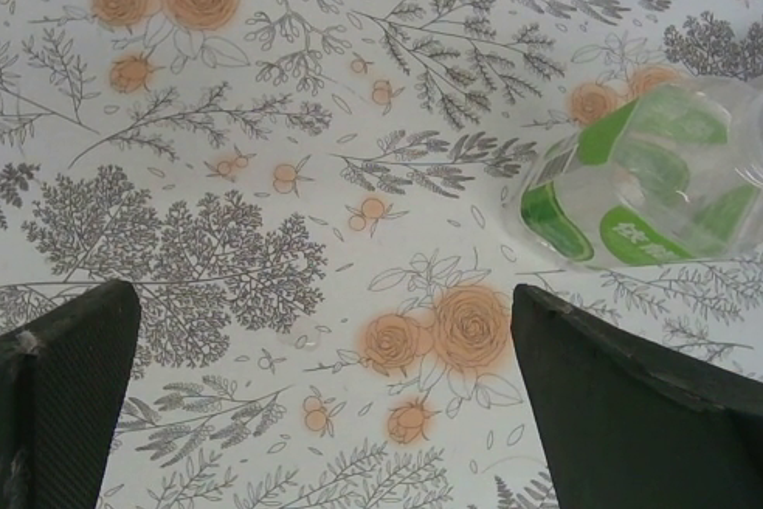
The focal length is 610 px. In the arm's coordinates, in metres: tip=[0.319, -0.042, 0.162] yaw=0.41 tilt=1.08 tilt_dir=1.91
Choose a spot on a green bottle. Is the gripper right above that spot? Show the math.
Green bottle: at (649, 186)
Going straight down, the gripper lands at: (281, 320)
Error right in the image ≈ 0.123 m
Error up in the image ≈ 0.044 m
Image right, in the arm's axes = (cos(yaw), sin(yaw)) = (cos(0.41), sin(0.41)) = (0.917, 0.399)
Image up, in the arm's axes = (-sin(yaw), cos(yaw)) = (-0.399, 0.917)
Move = error right × image right + error up × image up = 0.123 × (0.917, 0.399) + 0.044 × (-0.399, 0.917) = (0.095, 0.089) m
Target = tip + move = (0.319, -0.042) + (0.095, 0.089) = (0.414, 0.047) m
Distance to move = √(0.095² + 0.089²) = 0.130 m
Lined up (within 0.02 m)? 0.130 ≥ 0.02, so no
